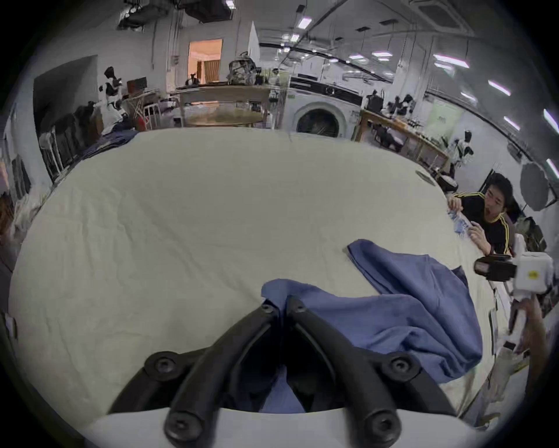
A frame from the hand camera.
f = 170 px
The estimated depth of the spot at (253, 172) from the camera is 389 mm.
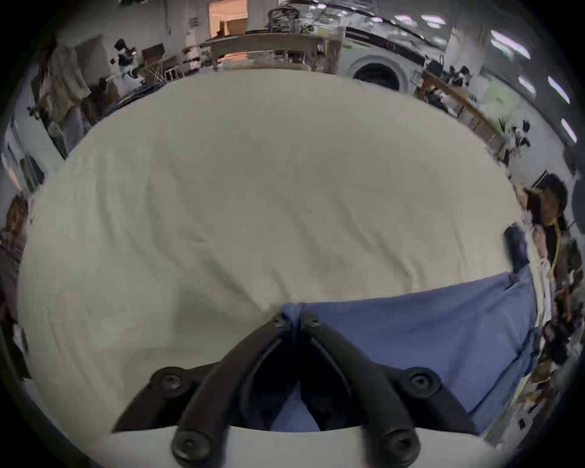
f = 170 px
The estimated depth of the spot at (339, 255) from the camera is 129 mm.
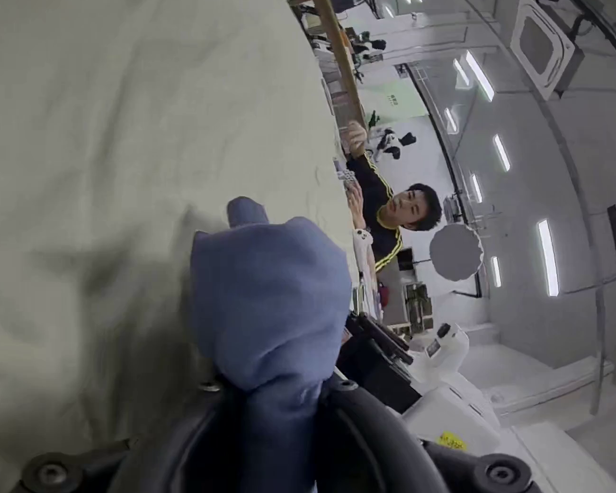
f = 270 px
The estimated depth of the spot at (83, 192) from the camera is 72 mm.
